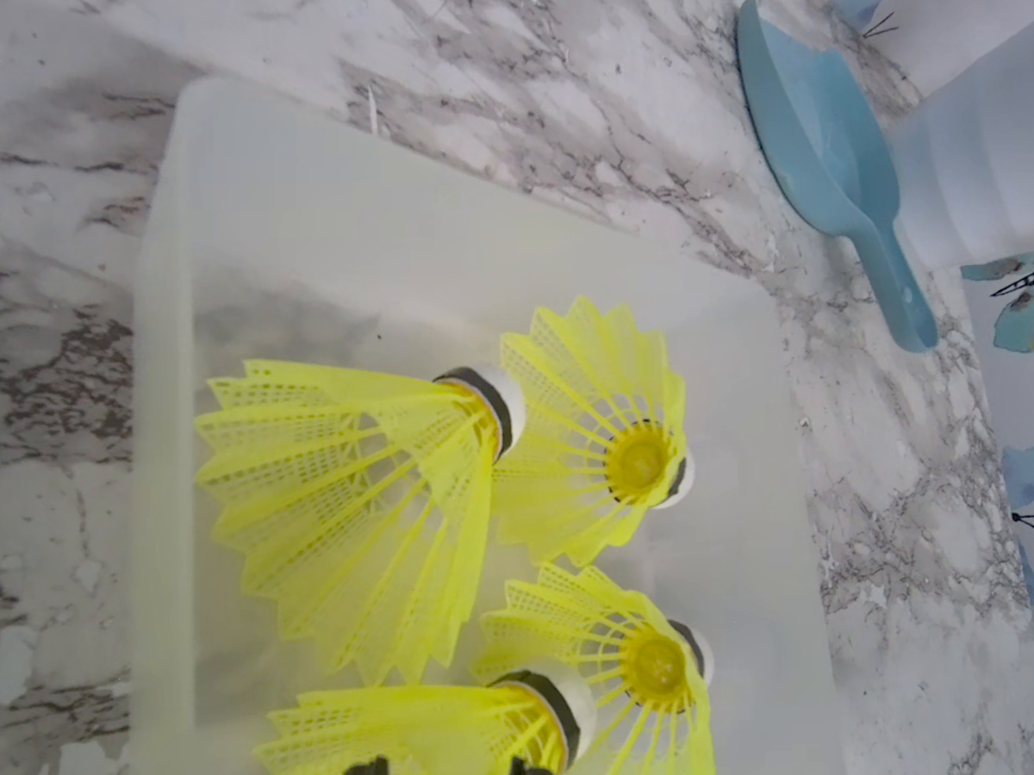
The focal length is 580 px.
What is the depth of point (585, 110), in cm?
23.4
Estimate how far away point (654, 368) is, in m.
0.140
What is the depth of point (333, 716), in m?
0.112
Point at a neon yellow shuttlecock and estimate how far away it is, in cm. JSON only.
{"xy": [598, 463], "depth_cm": 14.5}
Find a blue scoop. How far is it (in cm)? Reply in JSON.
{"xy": [839, 130], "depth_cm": 37.0}
